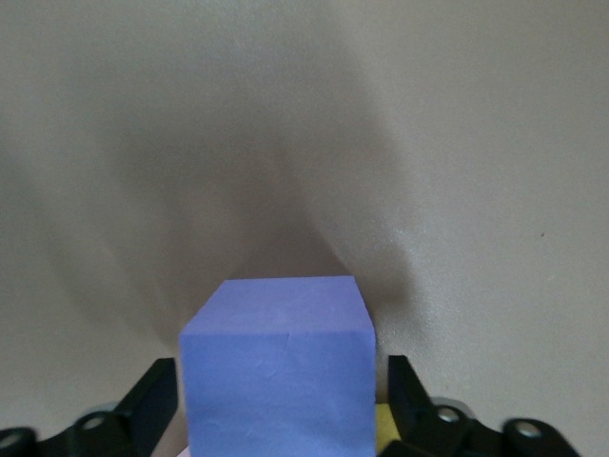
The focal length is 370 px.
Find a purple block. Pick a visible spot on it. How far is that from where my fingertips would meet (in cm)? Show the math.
Where the fingertips would meet: at (282, 364), depth: about 16.4 cm
Purple block: at (278, 351), depth: about 10.5 cm
Forward = object depth - fingertip depth = 10.5 - 16.4 = -5.9 cm
Right of the fingertips: about 0.3 cm
Down from the fingertips: about -2.5 cm
Total distance = sqrt(forward^2 + right^2 + down^2) = sqrt((-5.9)^2 + 0.3^2 + (-2.5)^2) = 6.4 cm
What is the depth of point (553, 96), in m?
0.15
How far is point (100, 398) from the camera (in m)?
0.17
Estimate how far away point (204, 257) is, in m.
0.16
